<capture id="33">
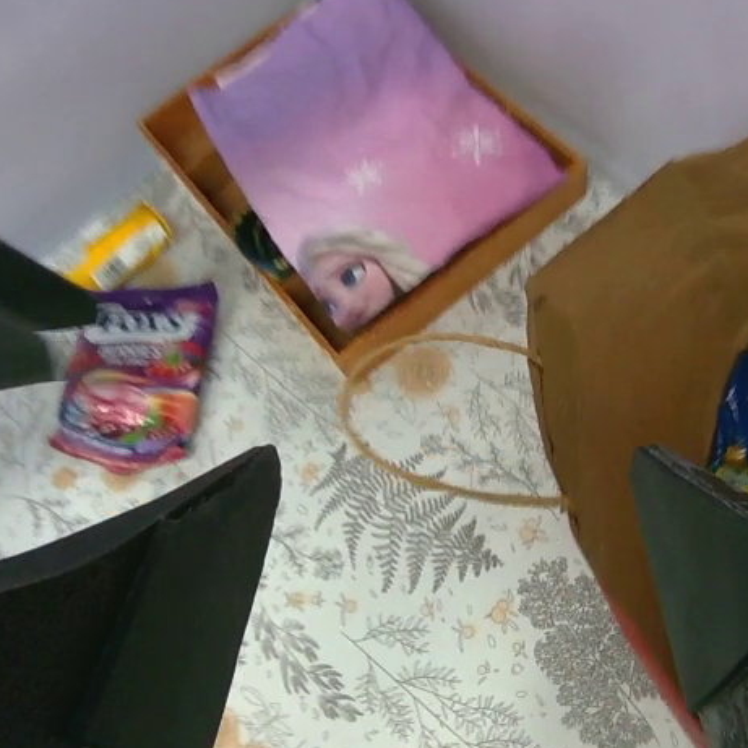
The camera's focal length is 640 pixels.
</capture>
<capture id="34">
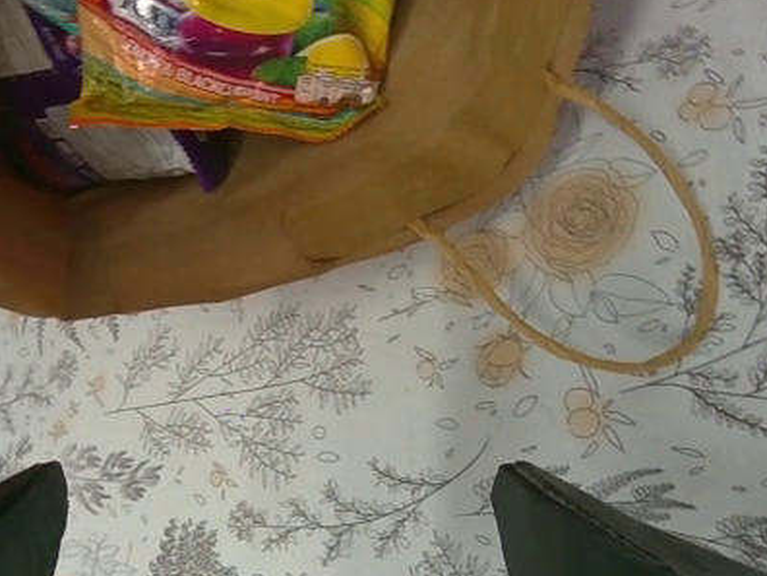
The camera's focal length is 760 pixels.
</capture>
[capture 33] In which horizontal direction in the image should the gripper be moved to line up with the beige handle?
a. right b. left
a. right
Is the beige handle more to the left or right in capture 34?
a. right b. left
a. right
